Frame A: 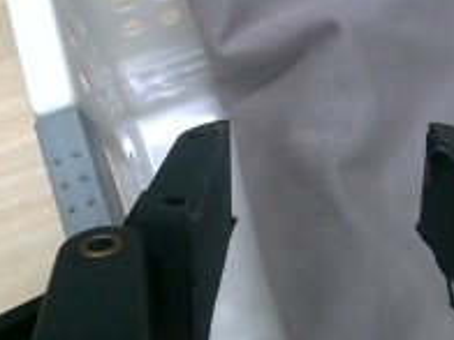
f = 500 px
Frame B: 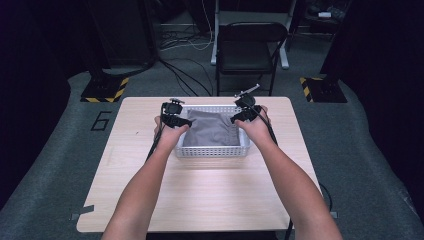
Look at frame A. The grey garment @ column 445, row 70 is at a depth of 189 mm.
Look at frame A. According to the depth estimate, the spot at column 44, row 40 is 128 mm from the camera.
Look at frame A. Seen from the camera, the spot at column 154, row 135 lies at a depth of 209 mm.
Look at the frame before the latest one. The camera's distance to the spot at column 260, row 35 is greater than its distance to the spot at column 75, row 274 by 109 mm.
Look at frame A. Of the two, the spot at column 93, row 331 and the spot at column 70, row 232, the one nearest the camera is the spot at column 93, row 331.
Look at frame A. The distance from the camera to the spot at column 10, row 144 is 210 mm.
